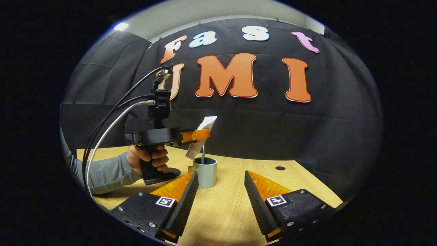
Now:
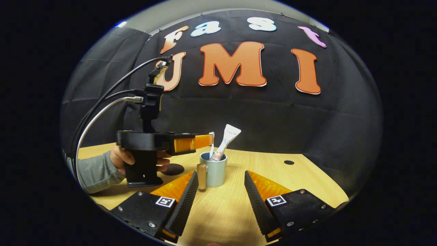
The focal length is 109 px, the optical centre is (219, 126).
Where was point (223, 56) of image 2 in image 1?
[218, 68]
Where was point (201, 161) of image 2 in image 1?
[195, 164]
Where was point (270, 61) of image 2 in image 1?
[262, 72]
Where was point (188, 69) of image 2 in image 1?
[186, 81]
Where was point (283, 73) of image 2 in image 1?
[273, 84]
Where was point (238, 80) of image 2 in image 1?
[231, 92]
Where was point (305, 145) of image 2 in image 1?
[297, 151]
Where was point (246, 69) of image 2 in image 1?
[238, 81]
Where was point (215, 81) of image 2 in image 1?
[211, 92]
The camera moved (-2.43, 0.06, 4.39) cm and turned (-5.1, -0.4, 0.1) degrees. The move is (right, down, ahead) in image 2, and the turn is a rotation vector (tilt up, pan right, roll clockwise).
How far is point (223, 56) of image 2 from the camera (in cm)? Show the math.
Match in image 1: (218, 68)
Lens distortion: too large to triangulate
Depth by eye: about 45.3 cm
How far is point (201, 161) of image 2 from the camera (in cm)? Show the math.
Match in image 1: (195, 164)
Lens distortion: too large to triangulate
Depth by eye: about 25.3 cm
